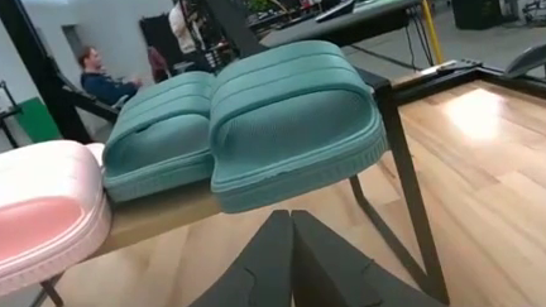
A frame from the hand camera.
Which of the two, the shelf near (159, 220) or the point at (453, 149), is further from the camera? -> the point at (453, 149)
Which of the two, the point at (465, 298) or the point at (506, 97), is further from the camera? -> the point at (506, 97)
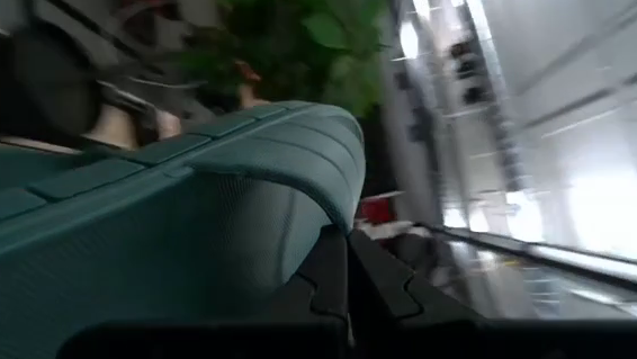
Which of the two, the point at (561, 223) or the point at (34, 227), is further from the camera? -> the point at (561, 223)
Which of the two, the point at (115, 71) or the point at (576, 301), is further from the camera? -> the point at (576, 301)
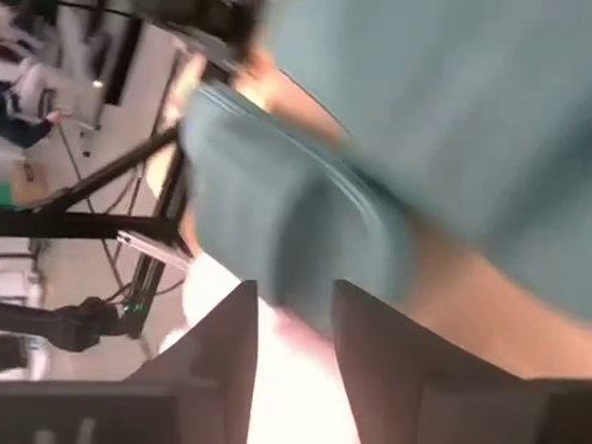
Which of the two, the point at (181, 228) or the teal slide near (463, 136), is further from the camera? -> the point at (181, 228)
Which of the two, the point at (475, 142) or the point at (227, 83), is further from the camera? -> the point at (227, 83)
